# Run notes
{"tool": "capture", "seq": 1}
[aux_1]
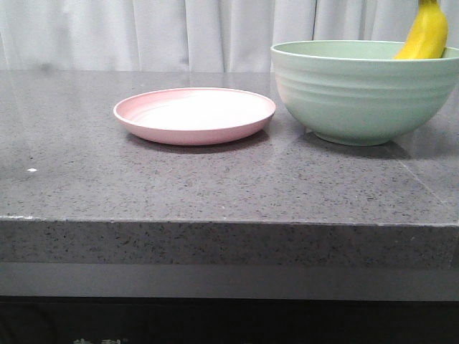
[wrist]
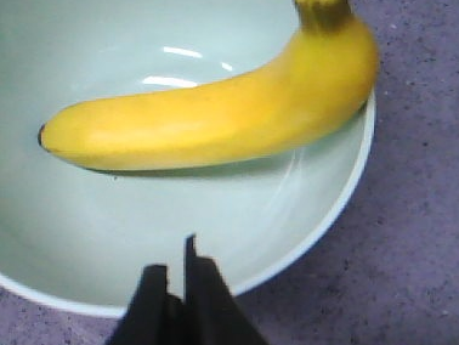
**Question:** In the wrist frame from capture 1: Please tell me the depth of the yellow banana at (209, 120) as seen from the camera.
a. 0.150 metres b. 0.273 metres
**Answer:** b. 0.273 metres

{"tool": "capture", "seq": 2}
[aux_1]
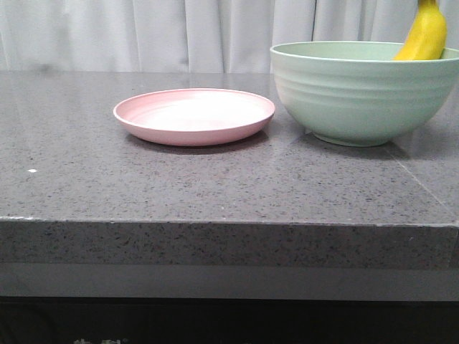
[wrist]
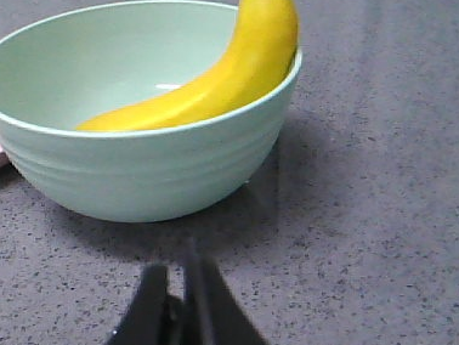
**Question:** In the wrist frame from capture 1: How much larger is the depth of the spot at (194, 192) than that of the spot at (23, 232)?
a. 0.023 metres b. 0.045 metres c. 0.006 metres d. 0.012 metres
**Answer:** b. 0.045 metres

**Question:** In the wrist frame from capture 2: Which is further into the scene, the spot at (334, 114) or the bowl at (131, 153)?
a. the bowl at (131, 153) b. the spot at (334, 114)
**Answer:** b. the spot at (334, 114)

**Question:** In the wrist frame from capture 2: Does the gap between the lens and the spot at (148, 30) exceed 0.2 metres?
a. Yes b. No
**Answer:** a. Yes

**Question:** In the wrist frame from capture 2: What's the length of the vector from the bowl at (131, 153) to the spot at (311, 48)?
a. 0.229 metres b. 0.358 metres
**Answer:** b. 0.358 metres

